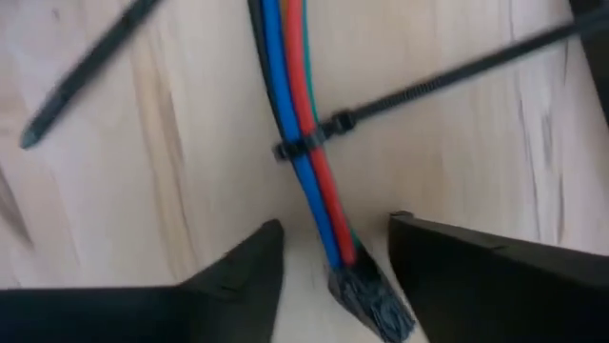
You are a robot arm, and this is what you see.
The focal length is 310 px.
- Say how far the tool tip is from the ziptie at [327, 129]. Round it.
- The gap is 3 cm.
